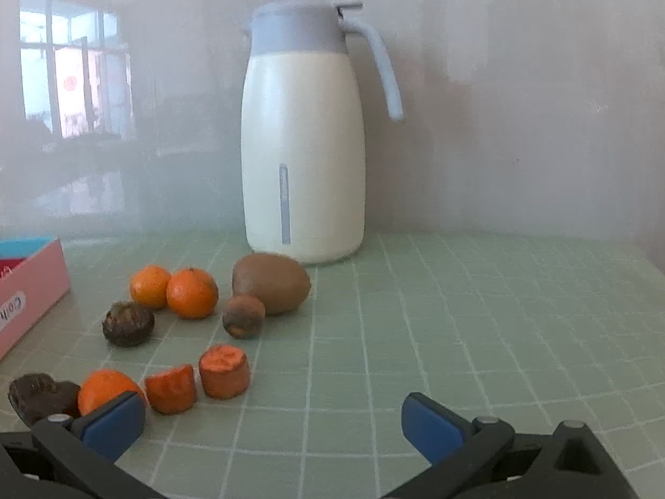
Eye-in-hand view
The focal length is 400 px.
**If you read the image row by row starting at the top edge, which of the white thermos jug or the kiwi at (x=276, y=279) comes up first?**
The white thermos jug.

**After a quarter turn clockwise of the image, which of the kiwi or the white thermos jug lies closer to the left edge?**
The kiwi.

